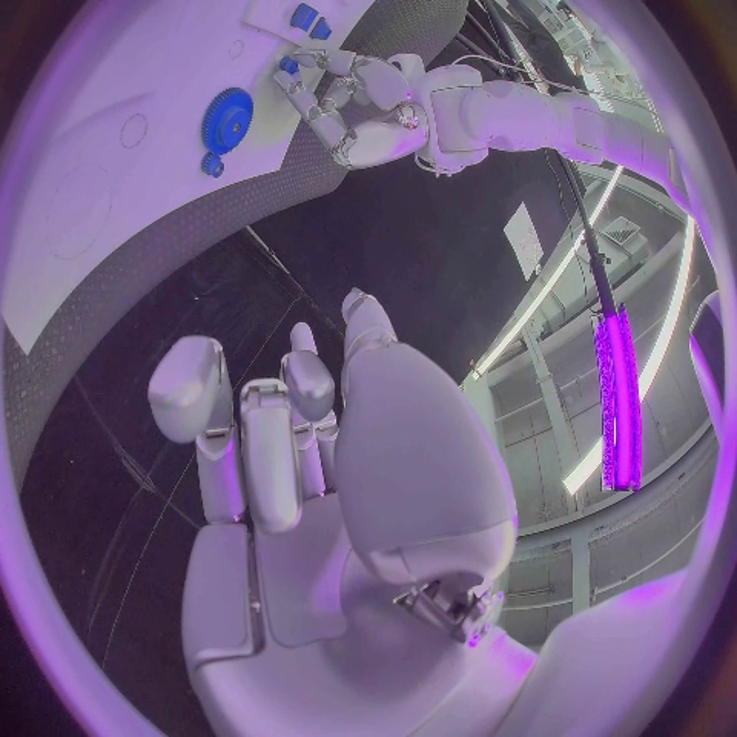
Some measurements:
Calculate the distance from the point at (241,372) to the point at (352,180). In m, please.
Estimated: 0.76 metres.
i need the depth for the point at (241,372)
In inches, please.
26 inches.
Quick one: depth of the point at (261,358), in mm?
It's about 728 millimetres away.
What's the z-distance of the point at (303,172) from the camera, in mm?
354 millimetres from the camera.
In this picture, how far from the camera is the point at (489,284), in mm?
It's about 926 millimetres away.
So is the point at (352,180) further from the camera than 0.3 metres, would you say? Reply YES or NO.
YES
